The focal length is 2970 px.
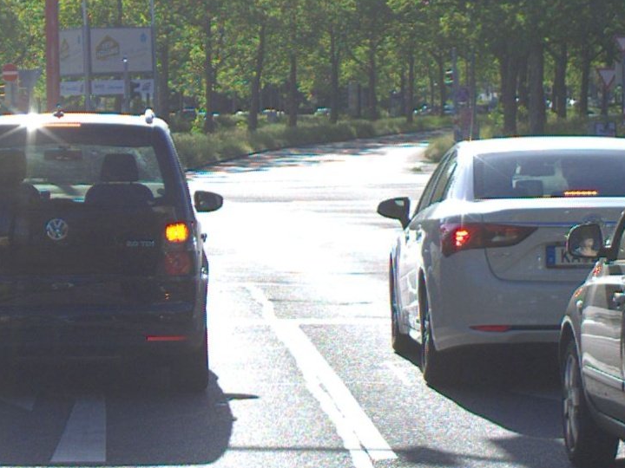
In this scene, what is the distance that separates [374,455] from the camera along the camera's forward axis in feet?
45.9

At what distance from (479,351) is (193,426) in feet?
8.62

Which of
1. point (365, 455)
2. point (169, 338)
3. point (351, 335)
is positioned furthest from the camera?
point (351, 335)

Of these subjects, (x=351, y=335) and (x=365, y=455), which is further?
(x=351, y=335)

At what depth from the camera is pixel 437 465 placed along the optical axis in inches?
532

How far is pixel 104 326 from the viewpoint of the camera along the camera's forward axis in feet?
54.2

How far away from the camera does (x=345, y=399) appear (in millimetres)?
16850

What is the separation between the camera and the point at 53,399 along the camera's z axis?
16895mm

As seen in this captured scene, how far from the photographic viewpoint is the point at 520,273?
16970mm

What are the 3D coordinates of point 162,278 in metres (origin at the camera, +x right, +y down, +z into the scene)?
(-0.84, 0.25, 16.68)

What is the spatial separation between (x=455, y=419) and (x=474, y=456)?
1.89 m

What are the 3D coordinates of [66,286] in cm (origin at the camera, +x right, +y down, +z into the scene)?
(-137, 29, 1657)

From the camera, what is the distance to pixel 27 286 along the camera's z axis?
16.6 meters

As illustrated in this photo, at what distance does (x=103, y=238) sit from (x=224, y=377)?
1.15 m

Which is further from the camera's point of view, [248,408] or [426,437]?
[248,408]

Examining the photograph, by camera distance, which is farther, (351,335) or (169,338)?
(351,335)

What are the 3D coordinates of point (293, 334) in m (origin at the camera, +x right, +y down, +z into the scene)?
(-0.14, 0.74, 22.06)

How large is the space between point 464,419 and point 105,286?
2208mm

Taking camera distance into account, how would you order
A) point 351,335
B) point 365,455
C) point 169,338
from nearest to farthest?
point 365,455, point 169,338, point 351,335

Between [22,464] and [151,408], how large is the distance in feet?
9.11

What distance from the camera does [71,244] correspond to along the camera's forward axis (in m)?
16.6

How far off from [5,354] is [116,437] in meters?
2.00

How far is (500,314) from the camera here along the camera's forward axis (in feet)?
55.5
